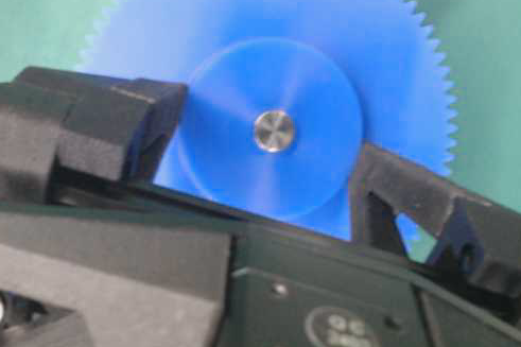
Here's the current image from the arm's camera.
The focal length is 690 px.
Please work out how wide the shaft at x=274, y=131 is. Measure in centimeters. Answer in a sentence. In reality, the shaft at x=274, y=131 is 1.1 cm wide.
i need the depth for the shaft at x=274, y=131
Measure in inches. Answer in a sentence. The shaft at x=274, y=131 is at a depth of 7.2 in.
